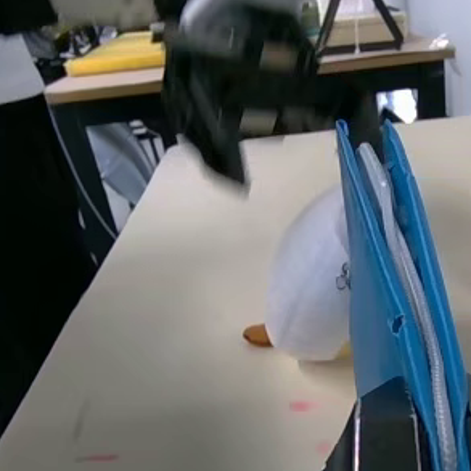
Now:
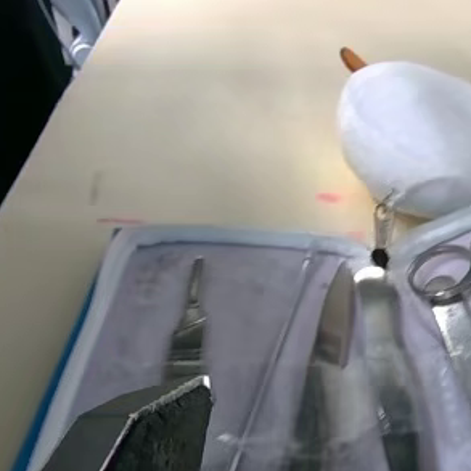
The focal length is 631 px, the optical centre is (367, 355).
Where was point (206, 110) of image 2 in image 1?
[196, 317]
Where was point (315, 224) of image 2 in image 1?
[281, 442]
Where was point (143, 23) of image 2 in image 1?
[153, 228]
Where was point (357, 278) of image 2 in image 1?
out of view
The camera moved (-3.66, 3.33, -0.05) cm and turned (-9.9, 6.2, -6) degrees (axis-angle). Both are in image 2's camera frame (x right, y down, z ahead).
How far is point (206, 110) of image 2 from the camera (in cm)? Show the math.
Same point in image 1: (196, 317)
Lens distortion: small
Corrected for the turn = (196, 317) rotated by (9.9, -6.2, 6) degrees = (125, 179)
Parallax in x = 125 - 206 = -81 px
Pixels from centre = 125 - 367 = -242 px
Depth = (focal length · move right - pixels from centre · move ahead) / parallax = (631 · (-3.66) - (-242) · (-0.05)) / (-81) = (-2309.46 - 12.1) / (-81) = -2321.56 / (-81) = 28.7 cm
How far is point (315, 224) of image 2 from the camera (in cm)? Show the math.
Same point in image 1: (281, 442)
Lens distortion: small
Corrected for the turn = (281, 442) rotated by (9.9, -6.2, 6) degrees = (208, 320)
Parallax in x = 208 - 315 = -107 px
Pixels from centre = 208 - 367 = -159 px
Depth = (focal length · move right - pixels from centre · move ahead) / parallax = (631 · (-3.66) - (-159) · (-0.05)) / (-107) = (-2309.46 - 7.95) / (-107) = -2317.41 / (-107) = 21.7 cm
